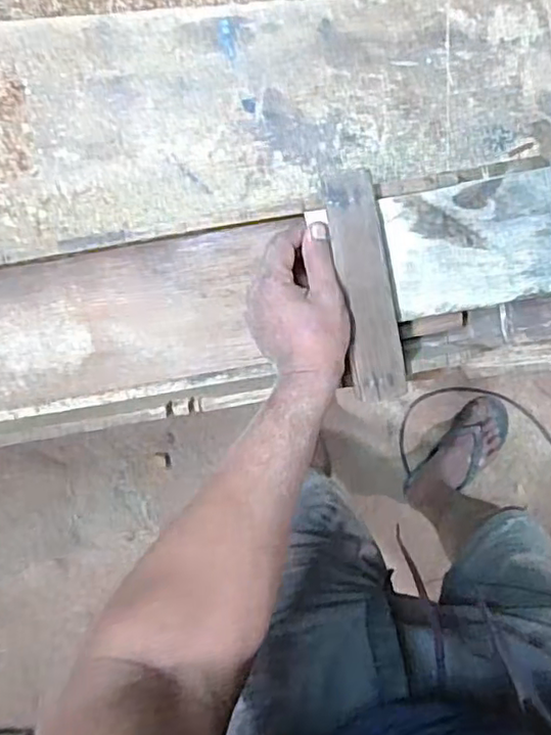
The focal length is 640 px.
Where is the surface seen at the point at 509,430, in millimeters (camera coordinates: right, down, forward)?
(495, 133, 1284)

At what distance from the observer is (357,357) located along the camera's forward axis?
0.535 meters

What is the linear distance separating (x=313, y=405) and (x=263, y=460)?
6.1cm

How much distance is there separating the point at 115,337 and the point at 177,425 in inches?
30.78

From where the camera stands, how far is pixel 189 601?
1.226 ft

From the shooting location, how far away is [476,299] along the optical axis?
527mm

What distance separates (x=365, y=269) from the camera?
515mm

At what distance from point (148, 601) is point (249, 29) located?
0.486 m

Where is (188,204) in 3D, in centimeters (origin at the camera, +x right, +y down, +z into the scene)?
(-8.0, -15.9, 63.1)

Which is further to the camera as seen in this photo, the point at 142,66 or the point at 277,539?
the point at 142,66

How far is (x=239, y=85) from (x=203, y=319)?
0.725ft

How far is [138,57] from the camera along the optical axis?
1.973ft

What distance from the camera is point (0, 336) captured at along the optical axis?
62.1cm

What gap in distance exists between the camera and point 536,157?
556mm

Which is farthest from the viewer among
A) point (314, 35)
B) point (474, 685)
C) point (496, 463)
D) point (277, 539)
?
point (496, 463)

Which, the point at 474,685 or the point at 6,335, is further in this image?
the point at 6,335

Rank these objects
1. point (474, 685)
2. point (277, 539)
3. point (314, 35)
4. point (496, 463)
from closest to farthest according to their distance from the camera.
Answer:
point (277, 539)
point (474, 685)
point (314, 35)
point (496, 463)

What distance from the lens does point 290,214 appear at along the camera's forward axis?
52.9cm

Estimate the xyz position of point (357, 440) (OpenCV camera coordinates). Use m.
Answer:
(0.178, 0.150, 1.330)

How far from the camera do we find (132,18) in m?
0.593

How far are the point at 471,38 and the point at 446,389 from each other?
821mm

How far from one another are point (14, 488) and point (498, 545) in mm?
1061
